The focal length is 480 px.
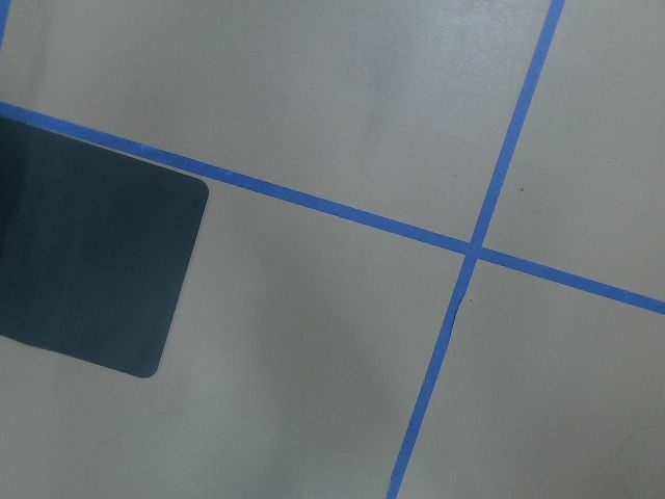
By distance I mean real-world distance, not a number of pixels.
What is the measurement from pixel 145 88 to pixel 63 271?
0.511 feet

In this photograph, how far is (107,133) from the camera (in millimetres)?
365

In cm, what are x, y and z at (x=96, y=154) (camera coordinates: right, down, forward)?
(-18.1, -7.1, 36.6)

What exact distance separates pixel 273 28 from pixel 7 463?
407 mm

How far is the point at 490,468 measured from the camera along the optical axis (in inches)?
15.76

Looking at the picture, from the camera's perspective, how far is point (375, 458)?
1.301 ft

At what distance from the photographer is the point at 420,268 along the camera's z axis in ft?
1.253

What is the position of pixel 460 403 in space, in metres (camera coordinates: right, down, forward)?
(0.105, 0.128, 0.394)

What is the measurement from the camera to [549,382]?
39.4 cm

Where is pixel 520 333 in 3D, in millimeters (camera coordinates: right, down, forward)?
(152, 69, 390)

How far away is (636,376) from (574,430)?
68 mm

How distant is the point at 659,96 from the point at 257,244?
336 mm

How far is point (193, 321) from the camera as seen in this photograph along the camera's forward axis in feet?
1.250

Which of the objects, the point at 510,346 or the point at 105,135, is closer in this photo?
the point at 105,135

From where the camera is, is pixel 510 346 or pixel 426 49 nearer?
pixel 426 49

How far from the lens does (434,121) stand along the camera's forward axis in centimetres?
37.1

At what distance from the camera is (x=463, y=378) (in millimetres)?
392

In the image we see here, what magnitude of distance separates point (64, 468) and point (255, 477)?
15.5cm

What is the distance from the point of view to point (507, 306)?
1.270 ft

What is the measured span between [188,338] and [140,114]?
0.177 m
